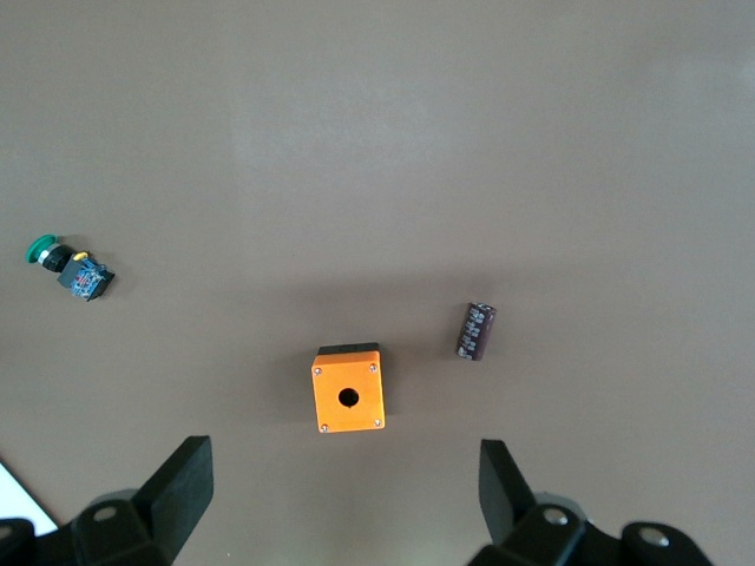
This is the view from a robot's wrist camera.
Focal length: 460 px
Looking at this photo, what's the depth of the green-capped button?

49.1 cm

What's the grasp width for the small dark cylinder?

3.2 cm

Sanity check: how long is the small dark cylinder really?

6.6 cm

